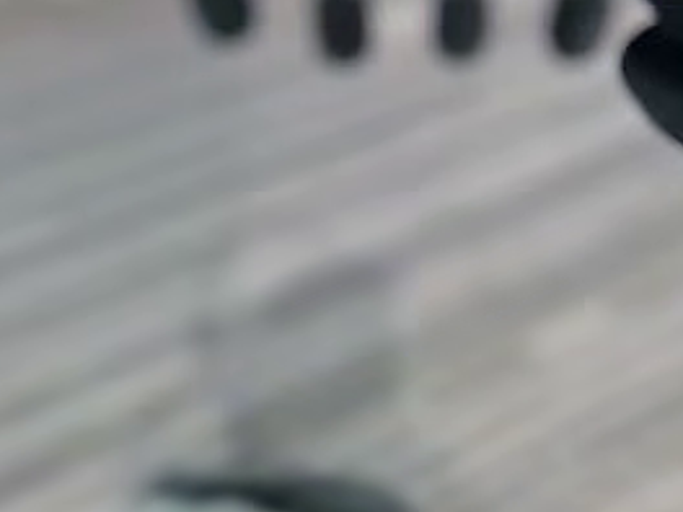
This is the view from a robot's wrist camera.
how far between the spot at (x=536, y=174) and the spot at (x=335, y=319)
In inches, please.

about 7.9 in

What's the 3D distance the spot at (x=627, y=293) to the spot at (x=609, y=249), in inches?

about 1.5 in

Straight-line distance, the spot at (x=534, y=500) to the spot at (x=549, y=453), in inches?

about 1.3 in

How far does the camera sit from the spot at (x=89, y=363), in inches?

about 22.1 in

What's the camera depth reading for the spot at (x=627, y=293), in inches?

about 23.8 in

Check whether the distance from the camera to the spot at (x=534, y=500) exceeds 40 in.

nope

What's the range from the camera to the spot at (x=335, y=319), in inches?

about 23.0 in

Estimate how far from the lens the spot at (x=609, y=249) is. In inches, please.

about 24.3 in

